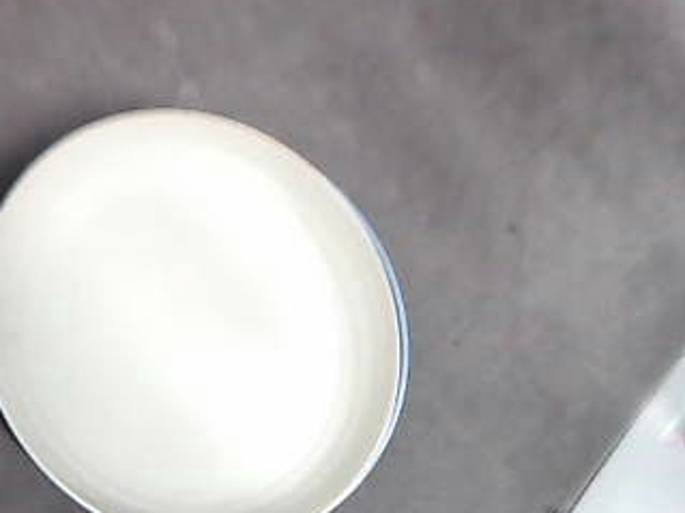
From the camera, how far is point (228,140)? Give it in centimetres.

Its depth is about 49 cm.

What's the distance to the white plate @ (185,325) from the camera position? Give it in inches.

18 in, roughly.

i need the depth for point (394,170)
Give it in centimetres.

Point (394,170) sits about 55 cm away.

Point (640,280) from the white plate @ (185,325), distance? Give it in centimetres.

I get 29 cm.

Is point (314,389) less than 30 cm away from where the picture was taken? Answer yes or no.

No

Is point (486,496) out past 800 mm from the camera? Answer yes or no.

No

